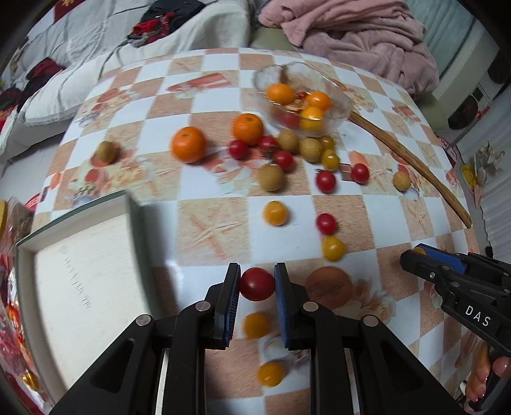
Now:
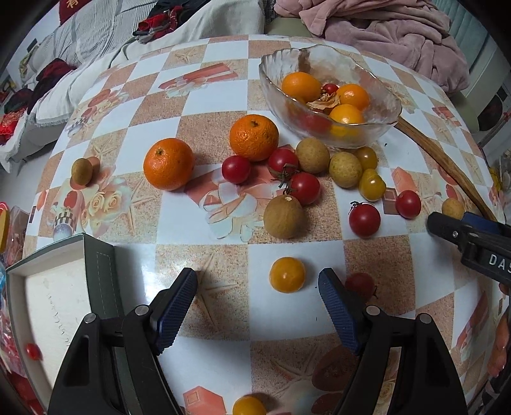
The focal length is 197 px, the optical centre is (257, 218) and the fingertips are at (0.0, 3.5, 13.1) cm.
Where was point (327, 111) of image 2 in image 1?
[299, 111]
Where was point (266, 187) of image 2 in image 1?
[257, 162]
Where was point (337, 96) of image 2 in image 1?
[307, 101]
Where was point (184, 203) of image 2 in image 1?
[199, 171]
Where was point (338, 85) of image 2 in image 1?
[308, 92]
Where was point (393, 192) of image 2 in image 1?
[349, 166]
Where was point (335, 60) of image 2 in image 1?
[307, 73]
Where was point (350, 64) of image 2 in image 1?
[318, 76]
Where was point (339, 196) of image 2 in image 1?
[307, 167]
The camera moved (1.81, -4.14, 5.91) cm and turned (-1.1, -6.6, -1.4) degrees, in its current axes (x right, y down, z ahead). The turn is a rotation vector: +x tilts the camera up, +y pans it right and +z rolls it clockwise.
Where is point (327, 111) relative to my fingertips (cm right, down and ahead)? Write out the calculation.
In image 1: (299, 111)
Lens distortion: too large to triangulate
Depth ~ 14.6 cm
Right of the camera ~ 6.1 cm
Down from the camera ~ -9.3 cm
Offset = (right, down, depth) - fingertips = (6.1, -9.3, 14.6) - (0.0, 3.5, 13.1) = (6.1, -12.8, 1.5) cm
Would closing now pinch that exact spot? no
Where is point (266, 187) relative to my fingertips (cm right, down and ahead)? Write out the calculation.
In image 1: (257, 162)
Lens distortion: too large to triangulate
Depth ~ 14.2 cm
Right of the camera = (x - centre x) * depth / focal length = (266 - 257) * 14.2 / 197 = 0.6 cm
Down from the camera = (y - centre y) * depth / focal length = (187 - 218) * 14.2 / 197 = -2.2 cm
Offset = (right, down, depth) - fingertips = (0.6, -2.2, 14.2) - (0.0, 3.5, 13.1) = (0.6, -5.7, 1.1) cm
Would closing now pinch that exact spot? no
